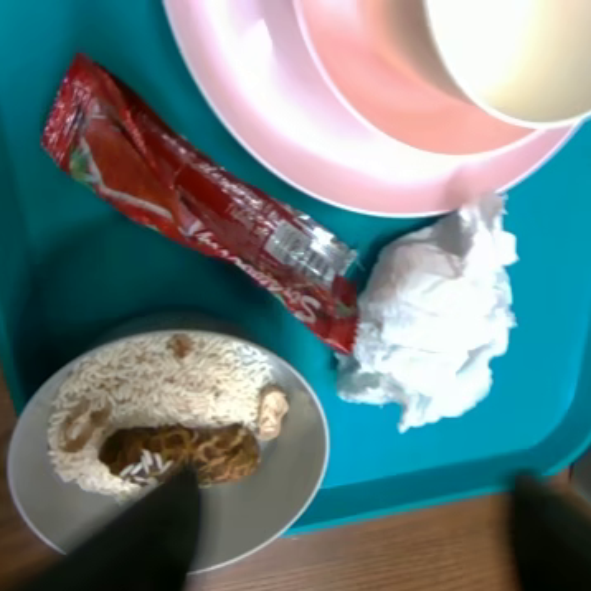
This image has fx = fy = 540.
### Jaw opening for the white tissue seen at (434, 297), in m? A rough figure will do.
0.06 m

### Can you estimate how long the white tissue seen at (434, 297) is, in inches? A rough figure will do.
4 in

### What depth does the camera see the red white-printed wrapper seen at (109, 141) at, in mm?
188 mm

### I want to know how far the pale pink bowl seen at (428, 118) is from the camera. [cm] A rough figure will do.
19 cm

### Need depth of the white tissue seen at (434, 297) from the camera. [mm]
211 mm

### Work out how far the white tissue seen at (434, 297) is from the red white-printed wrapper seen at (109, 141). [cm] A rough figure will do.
13 cm

